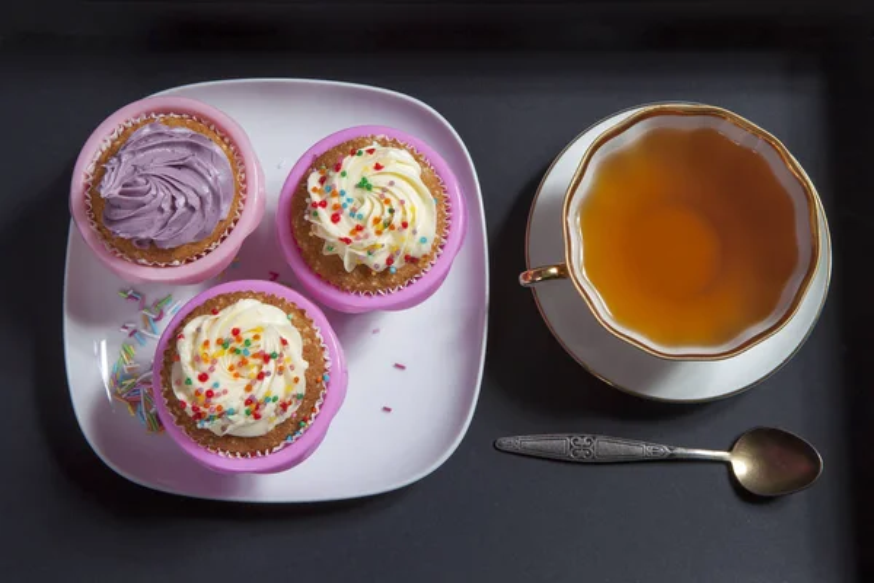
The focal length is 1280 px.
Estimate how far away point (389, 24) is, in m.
0.555
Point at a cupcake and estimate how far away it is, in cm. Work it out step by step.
Position in the image: (248, 376)
Endpoints: (198, 458), (297, 295)
Span in the image = sqrt((297 - 198)^2 + (458 - 295)^2) = 191 px
Actual span: about 7.4 cm
Distance = focal length * actual span / span in the image = 1280 * 7.4 / 191 = 49.6 cm
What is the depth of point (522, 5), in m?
0.547
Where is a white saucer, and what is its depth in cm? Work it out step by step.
Position in the image: (634, 359)
Endpoints: (526, 239), (765, 376)
Span in the image = sqrt((765 - 526)^2 + (376 - 239)^2) = 275 px
Actual span: about 11.1 cm
Distance = focal length * actual span / span in the image = 1280 * 11.1 / 275 = 51.7 cm
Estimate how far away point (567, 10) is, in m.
0.550
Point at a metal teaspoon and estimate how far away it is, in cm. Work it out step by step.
Position in the image: (746, 456)
Endpoints: (495, 442), (822, 465)
Span in the image = sqrt((822 - 495)^2 + (465 - 442)^2) = 328 px
Actual span: about 13.6 cm
Distance = focal length * actual span / span in the image = 1280 * 13.6 / 328 = 53.1 cm
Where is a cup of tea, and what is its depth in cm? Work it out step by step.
Position in the image: (688, 232)
Endpoints: (563, 217), (819, 247)
Span in the image = sqrt((819 - 563)^2 + (247 - 217)^2) = 258 px
Actual span: about 10.1 cm
Distance = focal length * actual span / span in the image = 1280 * 10.1 / 258 = 50.1 cm
